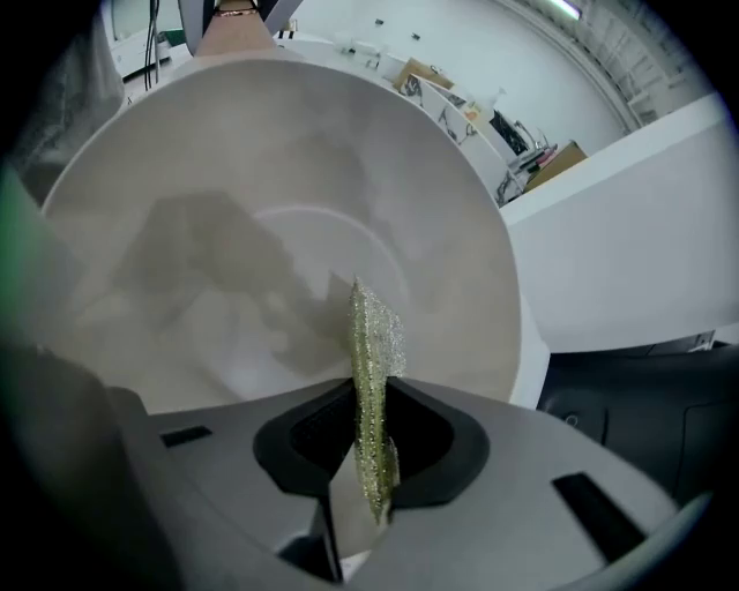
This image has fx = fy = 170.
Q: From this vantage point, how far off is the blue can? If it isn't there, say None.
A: None
